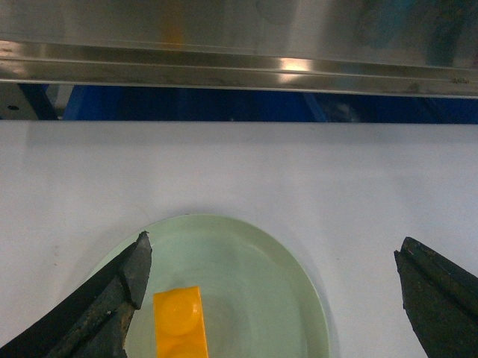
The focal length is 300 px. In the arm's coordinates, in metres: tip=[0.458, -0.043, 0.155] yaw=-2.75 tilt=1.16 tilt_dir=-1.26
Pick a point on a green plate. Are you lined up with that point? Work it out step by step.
Green plate: at (264, 312)
Spot straight below the gripper: (227, 334)
Offset right in the picture ≈ 0.029 m
Offset up in the picture ≈ 0.015 m
Picture right, in the arm's axes = (cos(yaw), sin(yaw)) = (cos(-2.75), sin(-2.75)) = (-0.924, -0.382)
Picture up, in the arm's axes = (-sin(yaw), cos(yaw)) = (0.382, -0.924)
Move = offset right · picture right + offset up · picture up = 0.029 · (-0.924, -0.382) + 0.015 · (0.382, -0.924) = (-0.021, -0.025) m
Goal = tip + move = (0.458, -0.043) + (-0.021, -0.025) = (0.437, -0.068) m
Distance to move = √((-0.021)² + (-0.025)²) = 0.033 m
Lined up (within 0.02 m)? 0.033 ≥ 0.02, so no
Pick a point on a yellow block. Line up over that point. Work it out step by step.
Yellow block: at (178, 307)
Spot straight below the gripper: (227, 334)
Offset right in the picture ≈ -0.034 m
Offset up in the picture ≈ 0.004 m
Picture right, in the arm's axes = (cos(yaw), sin(yaw)) = (cos(-2.75), sin(-2.75)) = (-0.924, -0.382)
Picture up, in the arm's axes = (-sin(yaw), cos(yaw)) = (0.382, -0.924)
Move = offset right · picture right + offset up · picture up = -0.034 · (-0.924, -0.382) + 0.004 · (0.382, -0.924) = (0.033, 0.009) m
Goal = tip + move = (0.458, -0.043) + (0.033, 0.009) = (0.491, -0.034) m
Distance to move = √(0.033² + 0.009²) = 0.034 m
Lined up before the move (within 0.02 m)? 0.034 ≥ 0.02, so no
